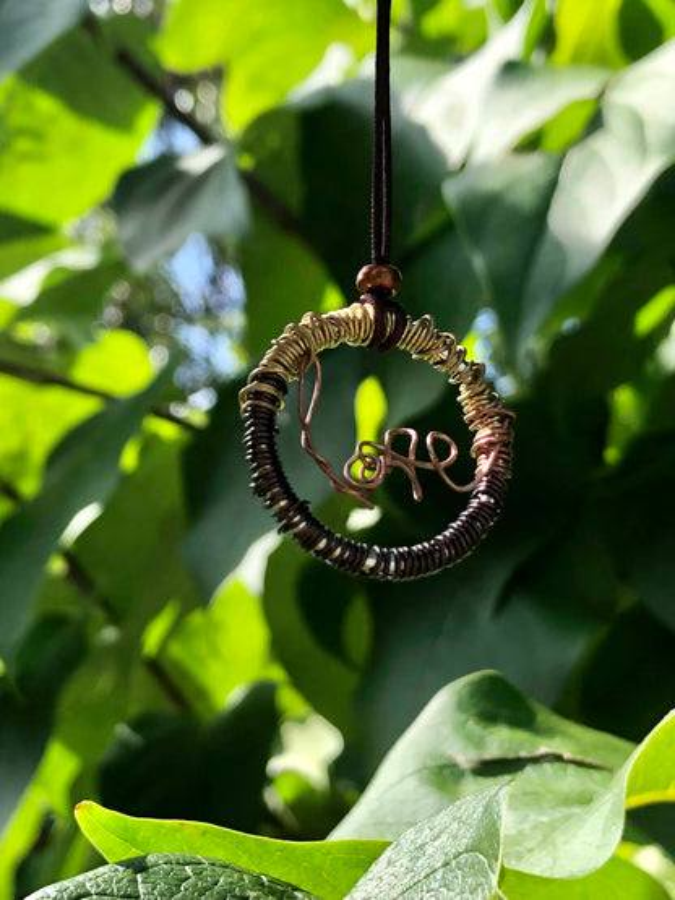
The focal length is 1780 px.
Prompt: Can you measure the branch at (197, 128) to the pendant at (382, 454)?
Response: about 8.3 inches

Prompt: Which one's nearer, the branch at (197, 128) or the pendant at (382, 454)?
Response: the pendant

Prompt: The surface at (495, 441) is how far from the camera?
Response: about 10.8 inches

Prompt: Hey, which is nearer the camera, the surface at (427, 514) or the surface at (114, 81)?
Response: the surface at (427, 514)

